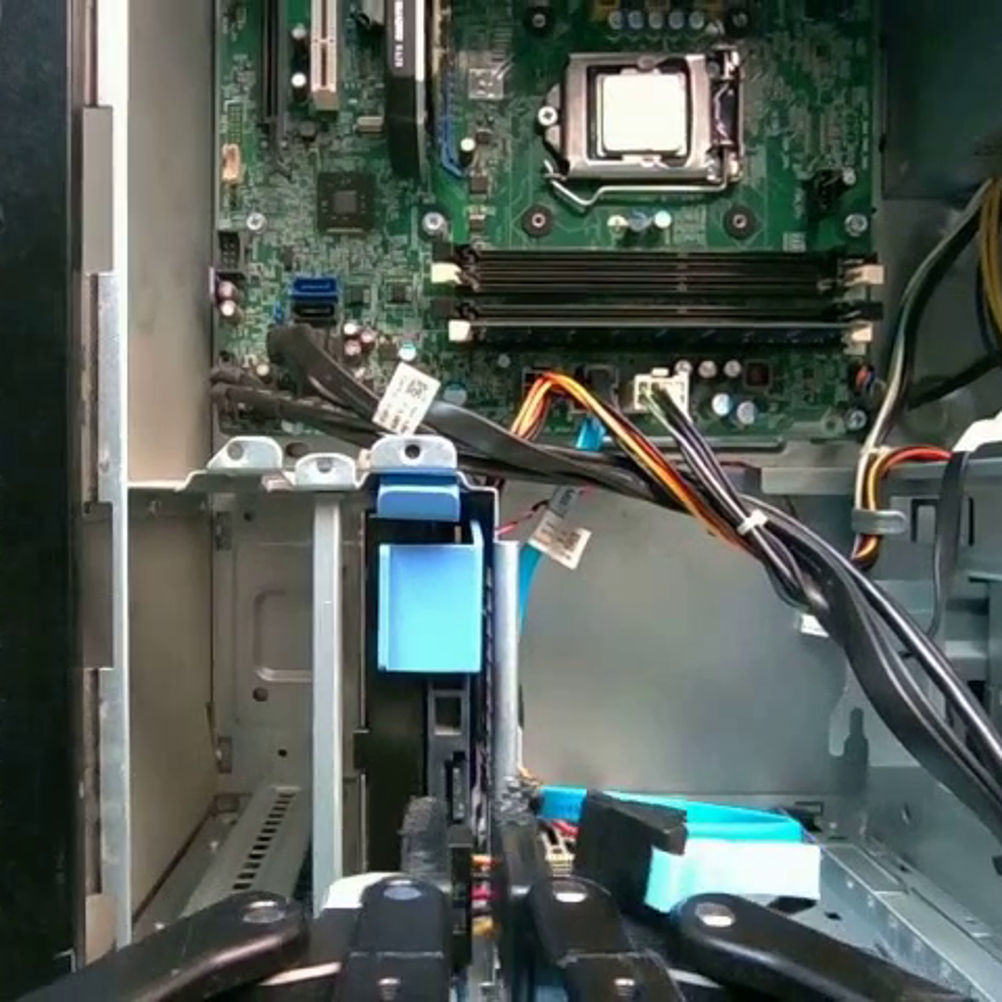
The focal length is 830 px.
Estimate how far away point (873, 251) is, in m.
0.31
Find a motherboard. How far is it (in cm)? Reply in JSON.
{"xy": [616, 193], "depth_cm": 30.3}
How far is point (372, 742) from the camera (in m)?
0.17
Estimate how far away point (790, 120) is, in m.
0.30
